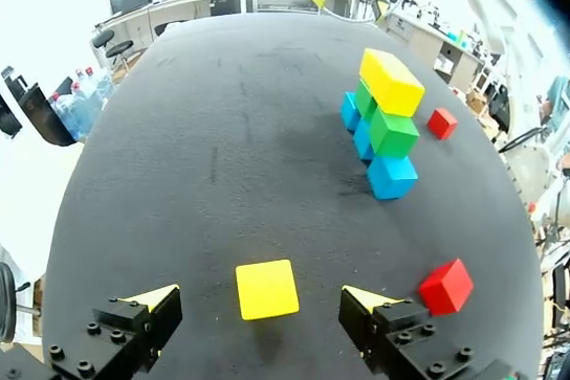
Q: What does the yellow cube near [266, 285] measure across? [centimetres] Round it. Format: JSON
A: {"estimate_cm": 3}
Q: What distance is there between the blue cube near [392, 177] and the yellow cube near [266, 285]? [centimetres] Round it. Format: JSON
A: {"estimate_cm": 12}
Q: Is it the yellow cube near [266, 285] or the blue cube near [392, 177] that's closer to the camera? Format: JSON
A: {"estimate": "yellow cube"}
